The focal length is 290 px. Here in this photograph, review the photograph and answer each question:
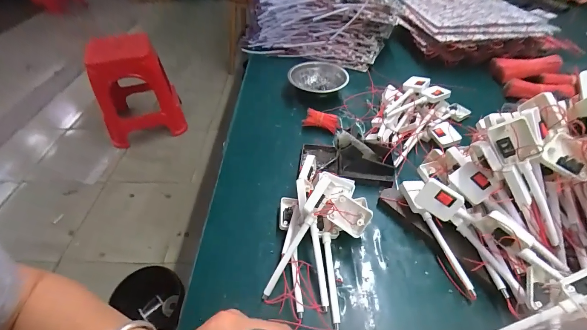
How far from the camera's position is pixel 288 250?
0.35 meters

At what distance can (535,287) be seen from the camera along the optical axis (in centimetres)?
31.0

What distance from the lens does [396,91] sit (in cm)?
55.2

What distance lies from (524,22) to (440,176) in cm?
58.5

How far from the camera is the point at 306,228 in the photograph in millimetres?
346

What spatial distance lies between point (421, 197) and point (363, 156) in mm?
104

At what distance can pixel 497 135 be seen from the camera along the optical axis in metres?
0.33

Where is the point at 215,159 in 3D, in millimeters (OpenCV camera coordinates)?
(-398, -28, 1492)

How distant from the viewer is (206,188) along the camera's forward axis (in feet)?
4.56

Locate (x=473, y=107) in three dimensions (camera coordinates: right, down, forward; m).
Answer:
(0.379, -0.121, 0.618)

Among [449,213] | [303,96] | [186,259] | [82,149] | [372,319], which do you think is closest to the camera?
[372,319]

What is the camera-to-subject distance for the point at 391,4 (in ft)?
2.25

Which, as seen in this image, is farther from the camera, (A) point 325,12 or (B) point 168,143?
(B) point 168,143

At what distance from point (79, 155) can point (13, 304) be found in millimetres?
1597

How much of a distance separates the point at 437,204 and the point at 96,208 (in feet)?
4.61

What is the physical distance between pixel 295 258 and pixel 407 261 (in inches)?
5.81

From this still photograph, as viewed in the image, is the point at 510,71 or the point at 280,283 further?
the point at 510,71

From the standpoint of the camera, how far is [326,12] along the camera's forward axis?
68.5 cm

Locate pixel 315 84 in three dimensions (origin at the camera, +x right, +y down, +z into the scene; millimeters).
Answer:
(50, -188, 680)

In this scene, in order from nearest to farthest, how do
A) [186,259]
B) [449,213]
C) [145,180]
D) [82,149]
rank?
[449,213] → [186,259] → [145,180] → [82,149]

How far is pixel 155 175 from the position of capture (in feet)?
4.62

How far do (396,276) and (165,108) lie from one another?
54.15 inches

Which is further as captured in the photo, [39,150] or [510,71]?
[39,150]
